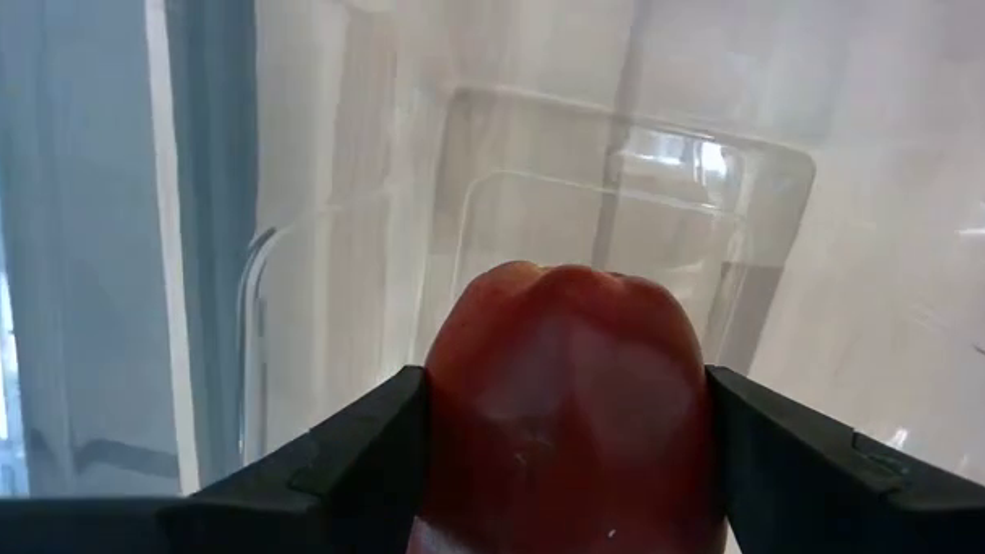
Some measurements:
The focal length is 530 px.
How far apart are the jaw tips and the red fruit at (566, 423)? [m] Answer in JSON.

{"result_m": 0.022}

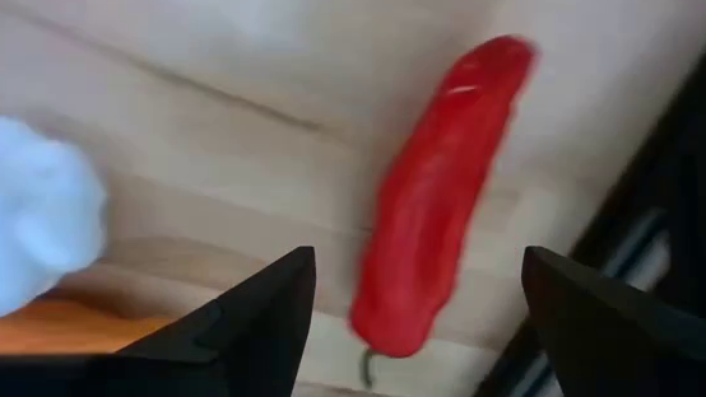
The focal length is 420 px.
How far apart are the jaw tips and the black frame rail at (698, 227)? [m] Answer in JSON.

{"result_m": 0.104}

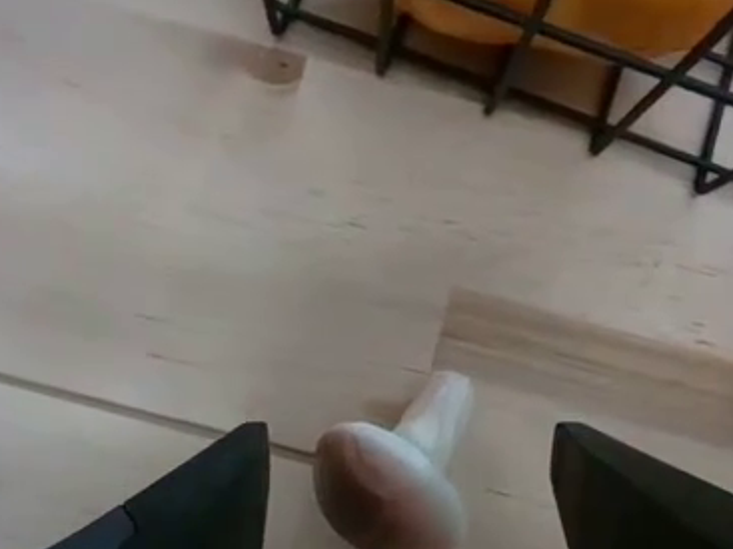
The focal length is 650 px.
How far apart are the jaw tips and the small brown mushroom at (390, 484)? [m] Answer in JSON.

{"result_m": 0.008}

